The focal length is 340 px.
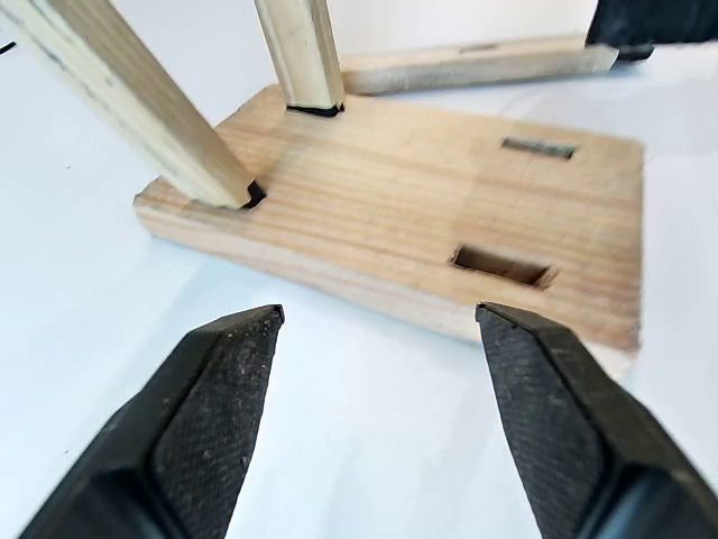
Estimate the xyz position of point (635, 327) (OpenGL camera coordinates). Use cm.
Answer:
(9.2, -1.3, -11.7)

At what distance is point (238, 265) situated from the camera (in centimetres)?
17.5

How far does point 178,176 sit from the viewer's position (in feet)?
0.504

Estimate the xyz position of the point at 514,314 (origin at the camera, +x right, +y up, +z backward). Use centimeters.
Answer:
(3.6, -0.6, -8.4)

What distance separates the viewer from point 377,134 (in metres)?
0.199

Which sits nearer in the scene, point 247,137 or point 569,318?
point 569,318

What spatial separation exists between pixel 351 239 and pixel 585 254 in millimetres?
96

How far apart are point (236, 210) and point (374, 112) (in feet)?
0.354

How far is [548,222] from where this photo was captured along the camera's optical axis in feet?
0.490

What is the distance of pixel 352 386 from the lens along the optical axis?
13.7 centimetres

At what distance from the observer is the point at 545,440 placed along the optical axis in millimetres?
64

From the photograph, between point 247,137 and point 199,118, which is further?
point 247,137

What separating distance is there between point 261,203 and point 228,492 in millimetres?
135

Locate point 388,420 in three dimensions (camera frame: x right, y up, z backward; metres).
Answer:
(0.008, -0.050, -0.129)

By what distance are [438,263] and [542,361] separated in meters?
0.080

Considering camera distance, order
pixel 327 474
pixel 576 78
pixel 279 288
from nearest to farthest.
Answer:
pixel 327 474 → pixel 279 288 → pixel 576 78

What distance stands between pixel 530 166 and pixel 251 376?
16.5 cm

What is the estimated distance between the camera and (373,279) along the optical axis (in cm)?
14.1

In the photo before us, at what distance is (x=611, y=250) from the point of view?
137 millimetres

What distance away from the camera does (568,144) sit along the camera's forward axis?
17.9cm

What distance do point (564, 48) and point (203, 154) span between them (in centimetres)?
25.2

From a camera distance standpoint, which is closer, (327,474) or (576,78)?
(327,474)

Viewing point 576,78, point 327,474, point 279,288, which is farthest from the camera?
point 576,78
